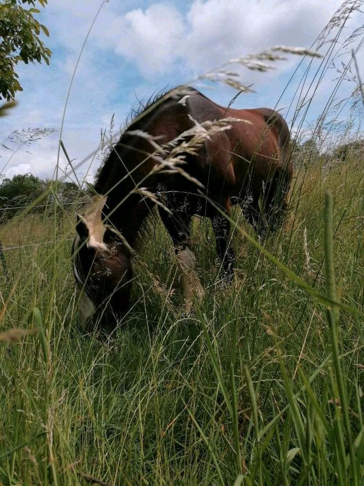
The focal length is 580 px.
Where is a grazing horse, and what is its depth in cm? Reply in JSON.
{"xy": [181, 186], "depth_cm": 361.6}
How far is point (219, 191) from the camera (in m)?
3.69
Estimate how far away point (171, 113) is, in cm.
358.9
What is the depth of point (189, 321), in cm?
280.7
